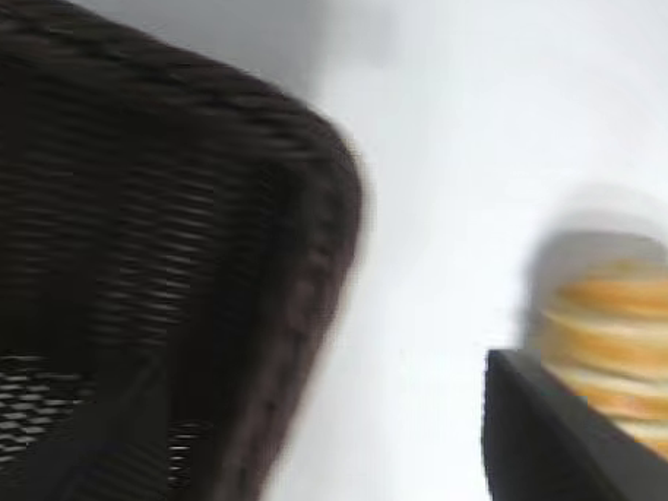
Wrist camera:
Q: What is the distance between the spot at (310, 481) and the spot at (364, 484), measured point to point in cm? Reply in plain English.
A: From the spot at (310, 481) to the spot at (364, 484) it is 2.4 cm.
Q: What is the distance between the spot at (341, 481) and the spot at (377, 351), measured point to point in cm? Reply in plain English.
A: From the spot at (341, 481) to the spot at (377, 351) it is 6.0 cm.
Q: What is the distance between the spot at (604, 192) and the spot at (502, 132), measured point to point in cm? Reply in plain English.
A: From the spot at (604, 192) to the spot at (502, 132) it is 5.3 cm.
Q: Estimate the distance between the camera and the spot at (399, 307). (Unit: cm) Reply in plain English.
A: The spot at (399, 307) appears at a camera distance of 32.7 cm.
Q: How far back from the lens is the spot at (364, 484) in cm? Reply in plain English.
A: Measured from the camera, the spot at (364, 484) is 33.5 cm away.
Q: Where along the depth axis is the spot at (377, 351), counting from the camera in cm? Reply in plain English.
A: From the lens, the spot at (377, 351) is about 32.8 cm away.
